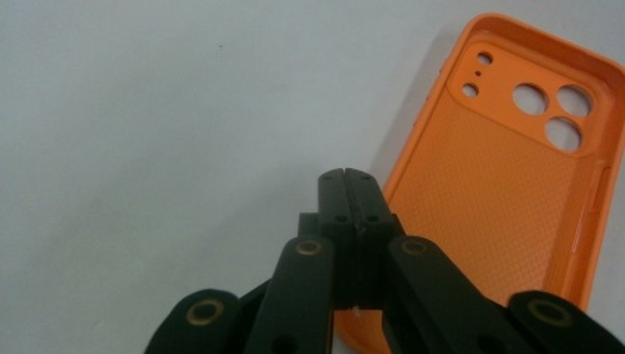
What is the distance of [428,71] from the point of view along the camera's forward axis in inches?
5.89

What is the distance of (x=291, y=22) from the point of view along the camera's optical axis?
0.15 metres

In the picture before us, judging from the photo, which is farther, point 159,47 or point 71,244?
point 159,47

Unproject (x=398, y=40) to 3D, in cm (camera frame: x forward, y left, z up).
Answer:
(15.5, -4.2, 6.6)

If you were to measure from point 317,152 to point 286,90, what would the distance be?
3.2 centimetres

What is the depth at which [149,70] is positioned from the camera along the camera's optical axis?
13.8cm

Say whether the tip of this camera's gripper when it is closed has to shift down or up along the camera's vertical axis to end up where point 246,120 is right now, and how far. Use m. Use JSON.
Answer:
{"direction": "up", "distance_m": 0.031}

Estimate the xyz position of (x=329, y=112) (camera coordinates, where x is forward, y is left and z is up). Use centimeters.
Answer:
(13.8, -0.7, 2.8)

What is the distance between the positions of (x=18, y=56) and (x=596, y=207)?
0.25m

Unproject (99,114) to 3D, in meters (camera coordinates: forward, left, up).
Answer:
(0.129, 0.087, 0.026)

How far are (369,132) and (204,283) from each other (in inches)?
3.43

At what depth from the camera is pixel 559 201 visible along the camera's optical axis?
0.13 meters

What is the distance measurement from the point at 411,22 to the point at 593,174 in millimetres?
105

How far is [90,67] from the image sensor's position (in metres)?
0.14

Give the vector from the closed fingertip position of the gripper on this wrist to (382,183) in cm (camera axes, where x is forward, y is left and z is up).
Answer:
(1.0, -1.7, 0.5)

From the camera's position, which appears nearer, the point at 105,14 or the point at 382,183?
the point at 382,183

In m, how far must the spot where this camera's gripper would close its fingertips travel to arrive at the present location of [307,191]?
0.02

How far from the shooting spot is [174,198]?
12.0 cm

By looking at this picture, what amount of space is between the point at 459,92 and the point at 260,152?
92mm

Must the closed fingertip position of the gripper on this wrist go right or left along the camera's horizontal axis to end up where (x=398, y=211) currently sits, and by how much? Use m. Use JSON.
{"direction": "right", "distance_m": 0.021}

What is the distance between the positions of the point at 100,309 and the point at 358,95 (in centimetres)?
12.7

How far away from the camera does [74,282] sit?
0.11 metres

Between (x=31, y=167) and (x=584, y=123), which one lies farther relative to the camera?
(x=584, y=123)

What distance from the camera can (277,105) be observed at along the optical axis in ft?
0.45

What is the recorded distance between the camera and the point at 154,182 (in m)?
0.12
